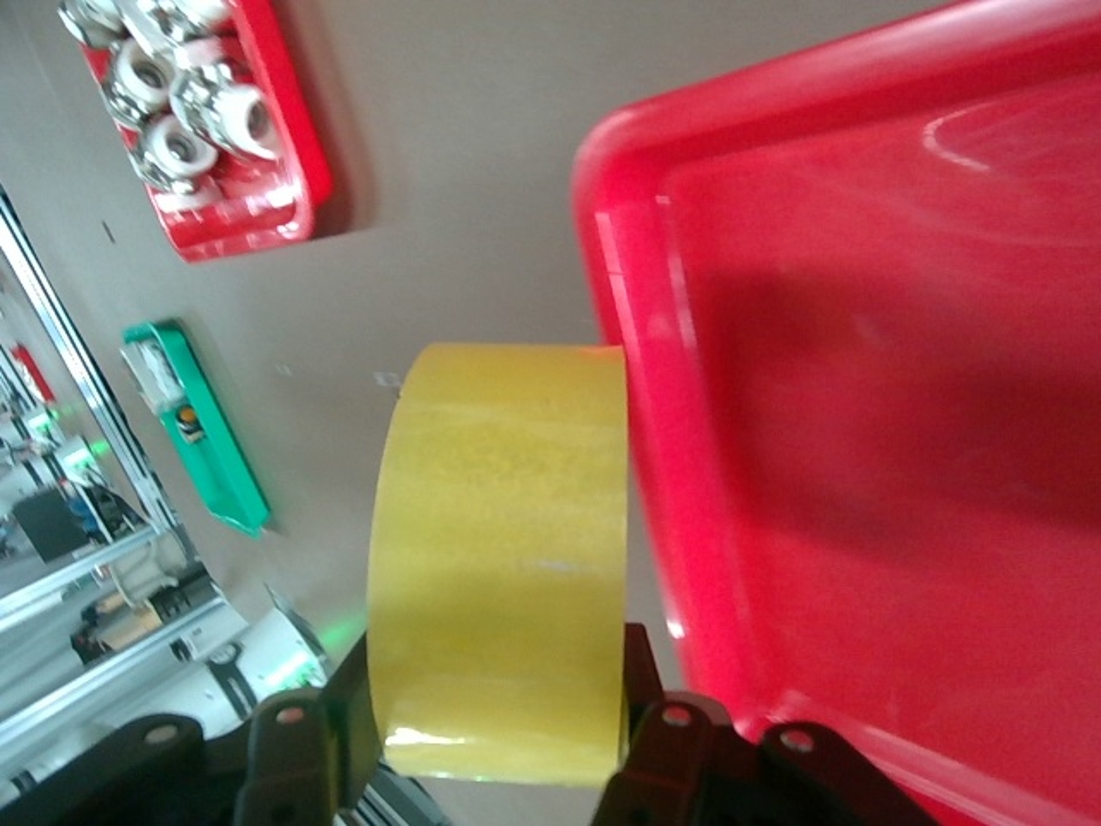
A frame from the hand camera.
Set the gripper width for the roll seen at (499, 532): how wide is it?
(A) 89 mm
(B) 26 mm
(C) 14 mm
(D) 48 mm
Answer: (D)
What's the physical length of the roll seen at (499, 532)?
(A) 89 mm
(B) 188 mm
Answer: (A)
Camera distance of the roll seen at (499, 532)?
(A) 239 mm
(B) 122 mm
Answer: (B)
